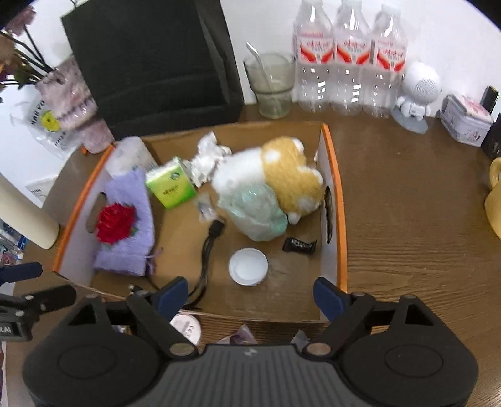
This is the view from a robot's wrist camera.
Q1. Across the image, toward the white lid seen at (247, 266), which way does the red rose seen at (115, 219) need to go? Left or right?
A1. right

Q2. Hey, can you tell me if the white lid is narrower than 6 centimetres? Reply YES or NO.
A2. YES

